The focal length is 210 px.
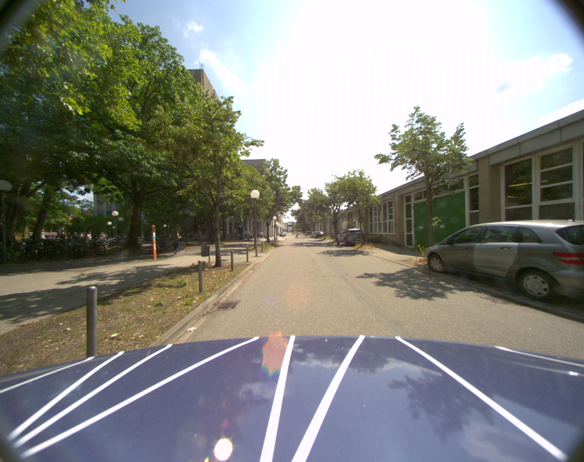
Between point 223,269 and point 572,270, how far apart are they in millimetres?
9271

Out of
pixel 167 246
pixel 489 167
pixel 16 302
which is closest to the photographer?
pixel 16 302

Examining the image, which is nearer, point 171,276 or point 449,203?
point 171,276

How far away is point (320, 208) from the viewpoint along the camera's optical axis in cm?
2825

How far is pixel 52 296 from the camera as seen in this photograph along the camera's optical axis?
5.06 meters

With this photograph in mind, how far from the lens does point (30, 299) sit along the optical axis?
491 centimetres

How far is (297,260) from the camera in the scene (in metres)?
11.5

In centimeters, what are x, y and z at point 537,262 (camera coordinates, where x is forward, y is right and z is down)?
(401, 478, 57)

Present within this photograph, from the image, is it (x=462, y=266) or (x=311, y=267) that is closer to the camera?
(x=462, y=266)

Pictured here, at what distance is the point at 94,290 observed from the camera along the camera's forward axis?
18.5 feet

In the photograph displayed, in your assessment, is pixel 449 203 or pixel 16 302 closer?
pixel 16 302

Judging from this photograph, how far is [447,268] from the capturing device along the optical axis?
6.37m

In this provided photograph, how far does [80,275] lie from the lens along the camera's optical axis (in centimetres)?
757

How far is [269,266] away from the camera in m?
9.88

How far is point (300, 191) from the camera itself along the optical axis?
27609mm

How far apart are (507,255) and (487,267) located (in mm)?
466

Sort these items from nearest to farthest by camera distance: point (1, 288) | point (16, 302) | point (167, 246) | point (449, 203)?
point (16, 302) → point (1, 288) → point (449, 203) → point (167, 246)

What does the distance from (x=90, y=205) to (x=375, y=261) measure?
87487 millimetres

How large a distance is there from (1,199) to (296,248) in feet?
111

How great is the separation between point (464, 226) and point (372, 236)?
1207 cm

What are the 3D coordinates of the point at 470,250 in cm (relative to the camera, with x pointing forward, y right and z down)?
(557, 482, 45)

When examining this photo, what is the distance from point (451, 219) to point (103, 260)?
20085mm

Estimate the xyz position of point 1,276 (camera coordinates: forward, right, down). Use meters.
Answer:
(7.50, -10.67, 1.59)
